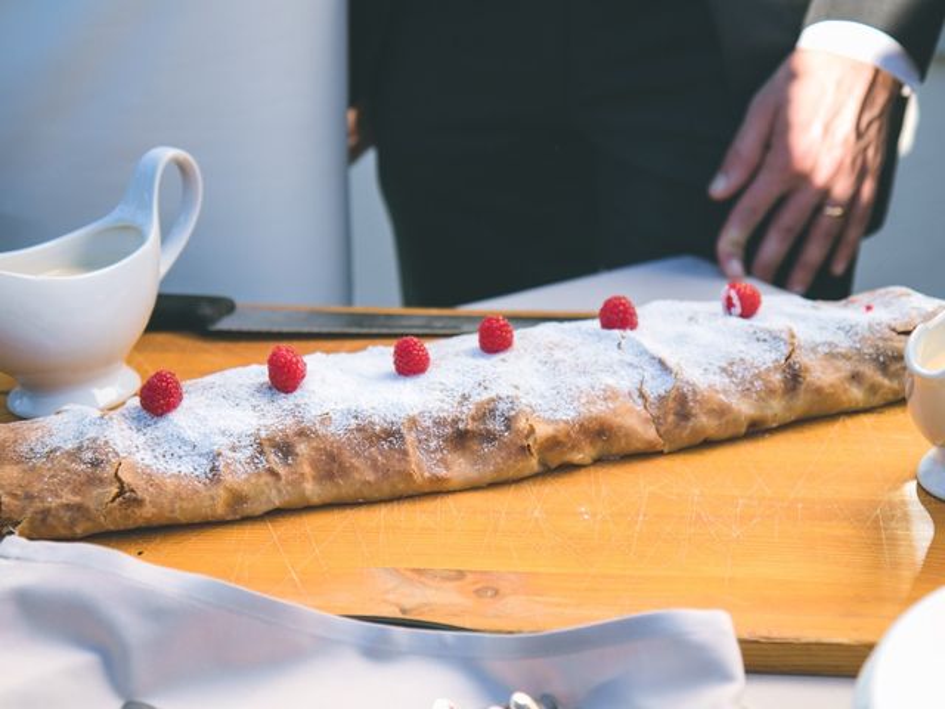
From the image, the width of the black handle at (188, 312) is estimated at 2 cm.
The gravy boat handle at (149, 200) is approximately 5 cm in width.
